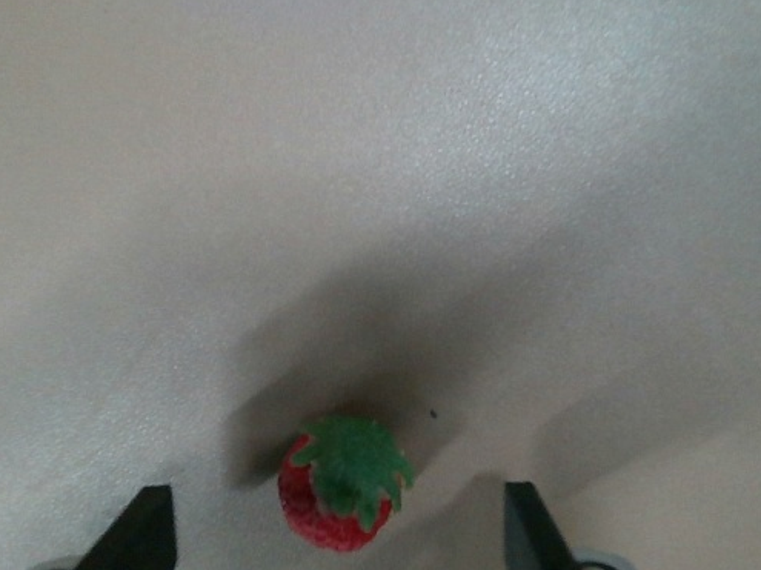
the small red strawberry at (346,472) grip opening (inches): 1.1
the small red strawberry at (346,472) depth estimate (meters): 0.140
